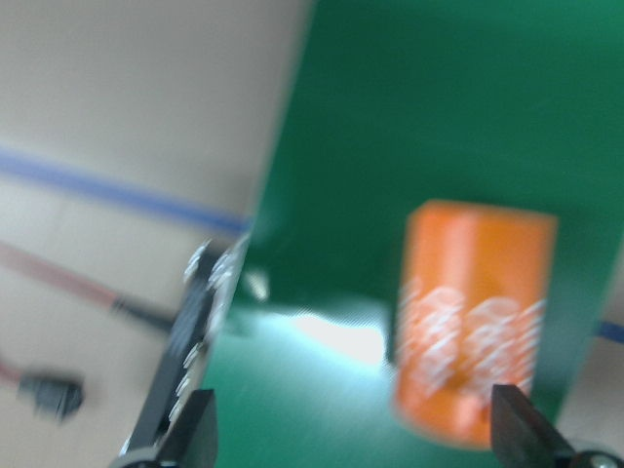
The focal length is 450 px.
Input: How much distance separates the camera from point 559,196? [cm]
Output: Maybe 18.1 centimeters.
Input: distance from camera to point 147,199? [cm]
Output: Close to 26.8 centimeters.
Input: Estimate depth: point 3,190. [cm]
Output: 27.4 centimeters from the camera.
Input: Depth of point 439,387 from the viewer? [cm]
Output: Roughly 16.9 centimeters.
